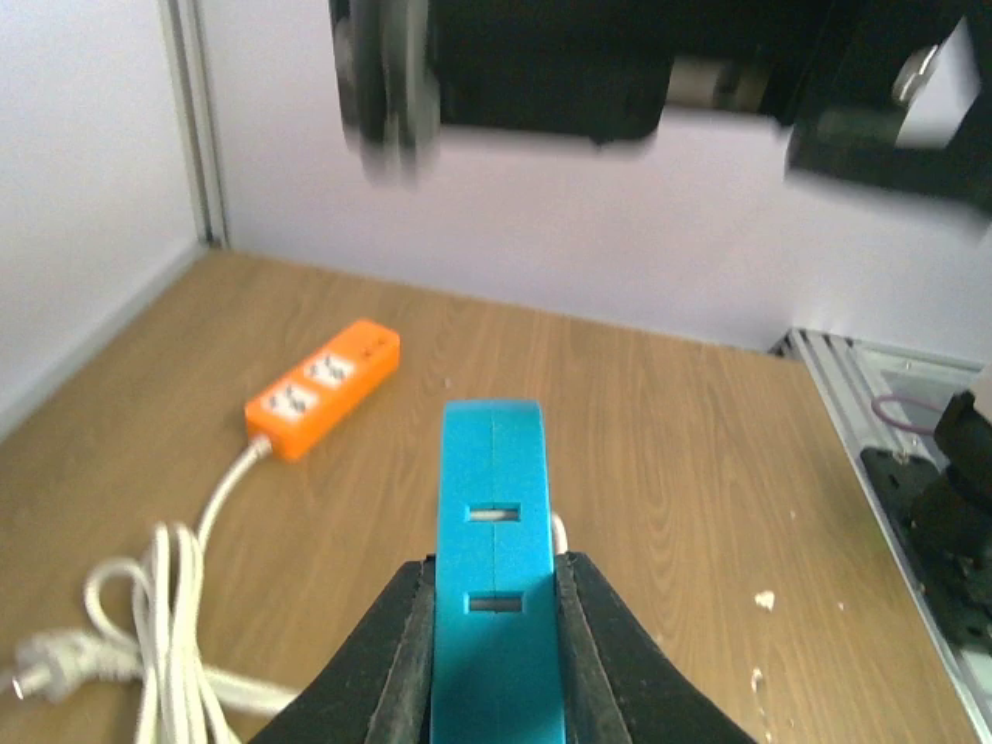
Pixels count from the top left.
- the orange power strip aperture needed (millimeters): 58
